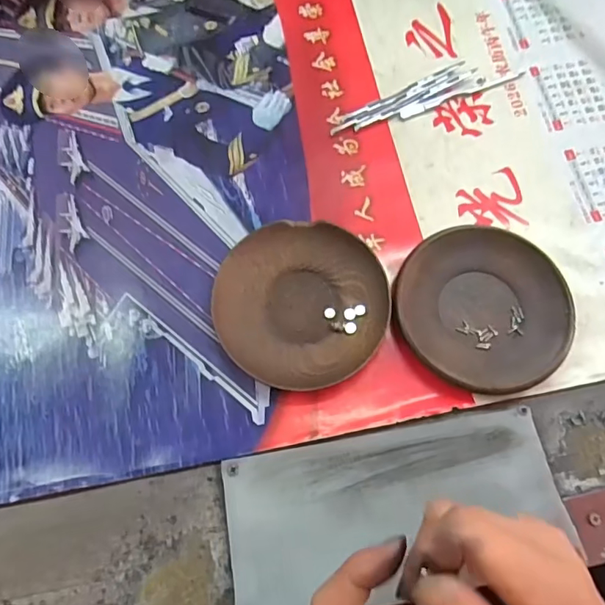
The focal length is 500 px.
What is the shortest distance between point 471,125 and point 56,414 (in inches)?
14.44

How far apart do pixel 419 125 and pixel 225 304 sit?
210 mm

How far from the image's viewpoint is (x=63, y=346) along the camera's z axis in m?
0.339

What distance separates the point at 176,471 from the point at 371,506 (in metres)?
0.121

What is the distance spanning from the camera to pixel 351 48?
421mm

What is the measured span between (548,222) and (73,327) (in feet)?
1.132

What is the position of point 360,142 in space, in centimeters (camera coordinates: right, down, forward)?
(4.5, -12.4, 39.2)

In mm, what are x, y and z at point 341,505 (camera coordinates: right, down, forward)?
(23, 120, 298)

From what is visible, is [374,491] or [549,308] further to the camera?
[549,308]

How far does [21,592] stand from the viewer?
11.59 inches

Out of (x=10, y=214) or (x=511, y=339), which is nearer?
(x=511, y=339)

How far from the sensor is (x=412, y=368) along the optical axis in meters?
0.336

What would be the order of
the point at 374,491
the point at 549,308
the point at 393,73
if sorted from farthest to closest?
1. the point at 393,73
2. the point at 549,308
3. the point at 374,491

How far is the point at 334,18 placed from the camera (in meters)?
0.430

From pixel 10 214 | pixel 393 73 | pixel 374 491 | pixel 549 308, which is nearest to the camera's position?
pixel 374 491

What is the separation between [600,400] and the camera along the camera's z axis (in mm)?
328

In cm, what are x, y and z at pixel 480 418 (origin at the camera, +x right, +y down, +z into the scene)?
(11.2, 7.3, 31.9)

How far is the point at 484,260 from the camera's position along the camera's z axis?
13.70 inches

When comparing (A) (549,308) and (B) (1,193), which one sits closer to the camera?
(A) (549,308)

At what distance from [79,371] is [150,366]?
47 mm

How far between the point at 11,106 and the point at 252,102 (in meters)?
0.190

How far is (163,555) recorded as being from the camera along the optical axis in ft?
0.983

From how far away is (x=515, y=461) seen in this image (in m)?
0.308
